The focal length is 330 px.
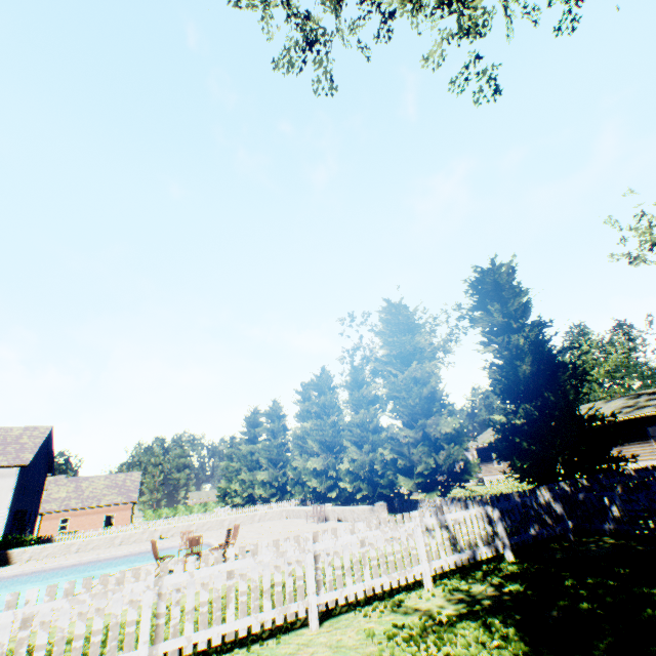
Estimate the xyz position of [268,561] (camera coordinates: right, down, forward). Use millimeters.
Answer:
(-1074, 4177, 5875)

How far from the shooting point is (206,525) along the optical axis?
26031mm

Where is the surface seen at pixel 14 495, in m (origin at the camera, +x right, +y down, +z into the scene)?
(-27.18, 14.55, 28.47)

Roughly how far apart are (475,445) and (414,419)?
23.8m

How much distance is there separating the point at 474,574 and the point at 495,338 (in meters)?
11.8

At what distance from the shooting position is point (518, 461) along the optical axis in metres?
13.7

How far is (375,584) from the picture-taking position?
6.46 meters

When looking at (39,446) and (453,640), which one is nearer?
(453,640)

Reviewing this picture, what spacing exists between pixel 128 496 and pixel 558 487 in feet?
182

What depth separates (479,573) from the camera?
7.36 metres

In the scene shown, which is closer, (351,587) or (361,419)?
(351,587)

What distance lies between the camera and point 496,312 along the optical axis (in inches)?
631

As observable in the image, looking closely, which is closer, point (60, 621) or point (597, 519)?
point (60, 621)

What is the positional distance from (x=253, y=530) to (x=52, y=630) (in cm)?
1624

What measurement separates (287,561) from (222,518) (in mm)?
24793

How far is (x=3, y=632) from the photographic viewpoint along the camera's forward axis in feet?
13.9

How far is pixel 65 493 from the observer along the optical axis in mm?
45969

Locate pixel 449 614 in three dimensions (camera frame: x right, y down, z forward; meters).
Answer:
(2.02, 4.76, 5.45)

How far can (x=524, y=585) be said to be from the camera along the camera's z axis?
6.25m

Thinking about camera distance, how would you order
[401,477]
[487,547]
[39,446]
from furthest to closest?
[39,446] → [401,477] → [487,547]

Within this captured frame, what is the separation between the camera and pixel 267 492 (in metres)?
34.4

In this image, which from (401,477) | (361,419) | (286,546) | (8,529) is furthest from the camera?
(8,529)

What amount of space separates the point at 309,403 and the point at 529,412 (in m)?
19.5
